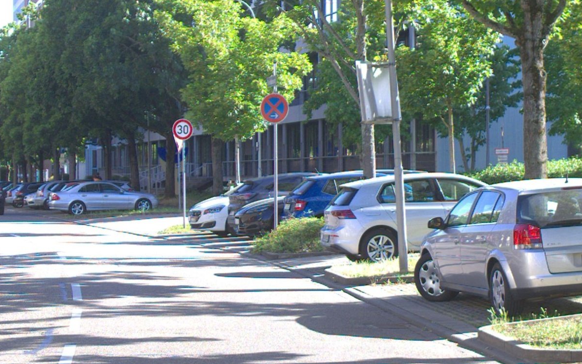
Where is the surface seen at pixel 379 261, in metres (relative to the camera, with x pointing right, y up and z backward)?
(1.39, -1.23, -26.26)

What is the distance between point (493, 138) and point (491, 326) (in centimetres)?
4980

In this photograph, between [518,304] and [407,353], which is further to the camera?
[518,304]

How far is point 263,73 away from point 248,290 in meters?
26.1

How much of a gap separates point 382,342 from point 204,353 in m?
2.11

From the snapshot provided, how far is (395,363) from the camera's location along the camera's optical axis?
14431 millimetres

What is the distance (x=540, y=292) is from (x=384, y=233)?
31.6 ft

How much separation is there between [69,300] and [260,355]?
6.70 metres

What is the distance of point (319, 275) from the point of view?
2659cm

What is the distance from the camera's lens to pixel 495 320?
59.0 feet

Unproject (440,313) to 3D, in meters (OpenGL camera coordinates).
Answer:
(1.71, -1.50, -19.15)

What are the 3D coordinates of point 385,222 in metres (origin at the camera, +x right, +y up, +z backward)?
(1.52, -0.64, -26.86)

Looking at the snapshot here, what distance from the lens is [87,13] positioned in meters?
69.8

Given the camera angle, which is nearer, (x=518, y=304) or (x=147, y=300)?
(x=518, y=304)

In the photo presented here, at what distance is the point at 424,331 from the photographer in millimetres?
17801

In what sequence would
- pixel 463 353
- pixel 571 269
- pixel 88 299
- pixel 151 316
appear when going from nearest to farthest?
pixel 463 353, pixel 571 269, pixel 151 316, pixel 88 299

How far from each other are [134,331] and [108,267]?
10.7 m

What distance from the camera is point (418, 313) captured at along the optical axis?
63.8 feet

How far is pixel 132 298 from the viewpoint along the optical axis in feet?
69.9

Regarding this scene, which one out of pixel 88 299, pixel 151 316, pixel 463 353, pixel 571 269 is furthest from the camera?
pixel 88 299

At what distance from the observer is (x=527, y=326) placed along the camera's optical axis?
16.4 metres

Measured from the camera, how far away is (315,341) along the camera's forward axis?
16230mm

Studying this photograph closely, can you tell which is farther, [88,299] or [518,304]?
[88,299]
